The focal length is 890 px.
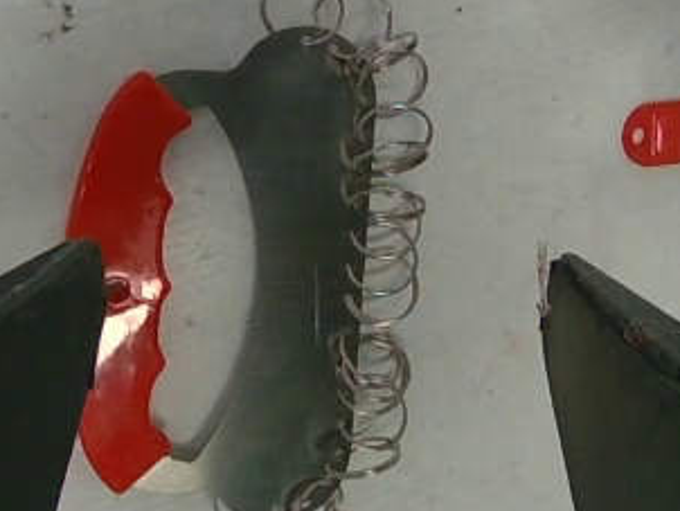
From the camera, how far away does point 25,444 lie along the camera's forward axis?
4.67 inches

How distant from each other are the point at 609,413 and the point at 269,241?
0.163 metres

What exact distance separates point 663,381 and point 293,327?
0.618 ft

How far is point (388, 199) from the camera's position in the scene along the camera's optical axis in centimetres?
27.4

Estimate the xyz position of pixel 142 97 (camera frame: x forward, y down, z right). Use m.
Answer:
(0.236, -0.042, -0.053)

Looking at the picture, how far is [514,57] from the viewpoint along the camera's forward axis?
27.6 centimetres

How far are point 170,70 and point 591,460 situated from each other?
0.163 metres

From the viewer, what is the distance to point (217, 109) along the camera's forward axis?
24.6 cm

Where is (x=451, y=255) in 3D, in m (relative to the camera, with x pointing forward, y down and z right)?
(0.288, 0.000, 0.036)

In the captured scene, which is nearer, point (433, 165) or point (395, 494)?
point (433, 165)

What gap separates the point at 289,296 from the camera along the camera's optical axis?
271 mm

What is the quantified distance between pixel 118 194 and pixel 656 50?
0.604ft

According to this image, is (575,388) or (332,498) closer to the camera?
(575,388)

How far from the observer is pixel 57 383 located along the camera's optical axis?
0.130 metres

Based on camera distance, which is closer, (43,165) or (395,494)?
(43,165)

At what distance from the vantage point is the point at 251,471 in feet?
0.926

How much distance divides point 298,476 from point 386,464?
0.101 feet

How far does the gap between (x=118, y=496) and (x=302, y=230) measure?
0.095m

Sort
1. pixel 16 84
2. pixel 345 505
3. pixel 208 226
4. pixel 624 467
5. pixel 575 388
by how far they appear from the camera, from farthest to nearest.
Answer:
1. pixel 345 505
2. pixel 208 226
3. pixel 16 84
4. pixel 575 388
5. pixel 624 467

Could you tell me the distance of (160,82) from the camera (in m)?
0.237

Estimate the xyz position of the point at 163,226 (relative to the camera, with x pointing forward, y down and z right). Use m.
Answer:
(0.248, -0.008, -0.049)

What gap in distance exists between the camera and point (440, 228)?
11.14 inches

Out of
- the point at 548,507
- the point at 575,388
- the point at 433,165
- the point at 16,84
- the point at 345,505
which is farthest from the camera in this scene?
the point at 548,507
